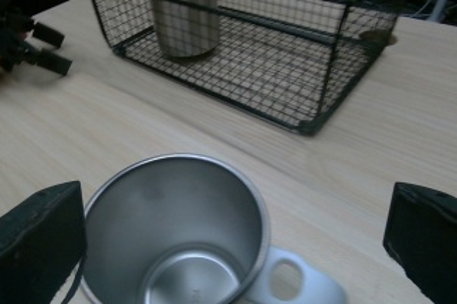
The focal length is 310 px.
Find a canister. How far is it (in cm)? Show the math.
Pixel: (186, 23)
Edges: (156, 31), (218, 31)
Span in the image = 218 - 156 = 62 px
True span ≈ 8.0 cm
Depth = focal length × true span / span in the image = 310 × 8.0 / 62 = 40.0 cm
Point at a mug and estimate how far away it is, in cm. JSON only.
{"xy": [177, 234], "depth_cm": 22.2}
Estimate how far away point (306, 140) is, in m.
0.305
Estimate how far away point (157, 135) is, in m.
0.327
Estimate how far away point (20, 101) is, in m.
0.390
